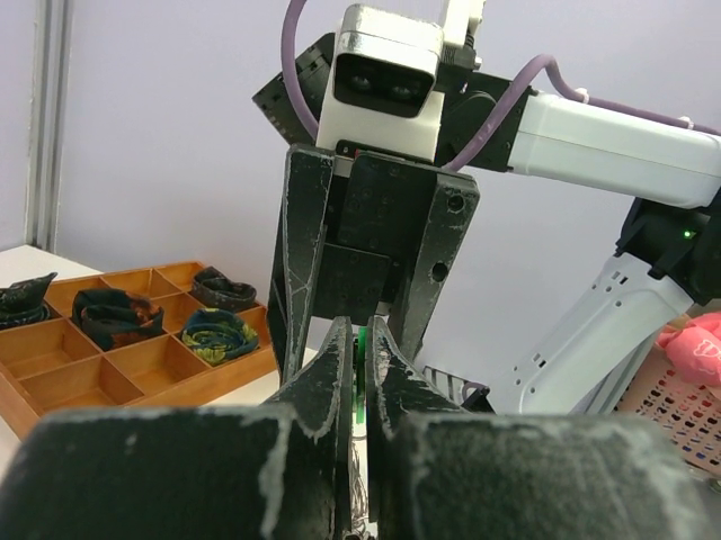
Measured from the camera, pixel (184, 80) is 67.8 centimetres away.
Depth-wise, of pixel (599, 149) and pixel (691, 114), the nearer is pixel (599, 149).
Weighing pixel (65, 219) against pixel (482, 395) for camera distance, the nearer is pixel (482, 395).
Between pixel (564, 105) and pixel (32, 68), the one closer to the camera is pixel (564, 105).
